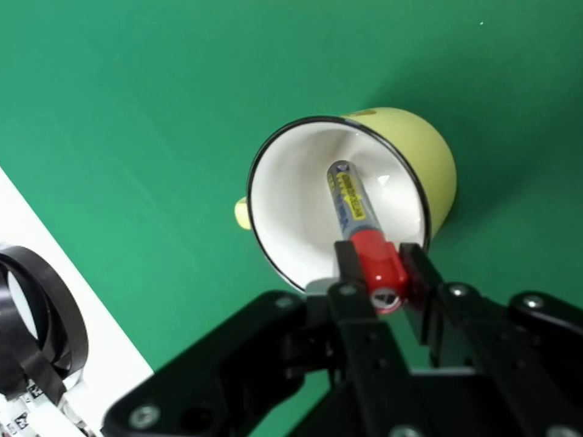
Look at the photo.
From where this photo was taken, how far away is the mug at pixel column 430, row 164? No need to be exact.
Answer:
22 cm
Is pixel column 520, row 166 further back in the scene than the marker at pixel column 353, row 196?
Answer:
Yes
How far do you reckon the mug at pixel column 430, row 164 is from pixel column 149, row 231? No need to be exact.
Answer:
30 cm
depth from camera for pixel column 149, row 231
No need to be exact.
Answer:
43 cm
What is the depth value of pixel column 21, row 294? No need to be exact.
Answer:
59 cm
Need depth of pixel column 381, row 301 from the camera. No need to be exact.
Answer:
16 cm
